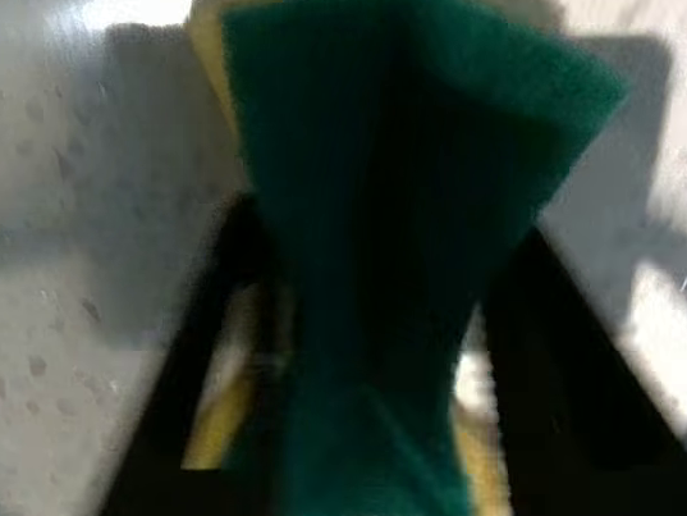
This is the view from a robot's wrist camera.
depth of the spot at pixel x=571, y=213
13.2 cm.

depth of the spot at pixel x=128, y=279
13.0 cm.

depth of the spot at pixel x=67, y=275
12.8 cm.

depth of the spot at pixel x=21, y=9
11.0 cm.

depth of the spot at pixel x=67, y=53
11.3 cm.

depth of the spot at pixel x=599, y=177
12.9 cm.

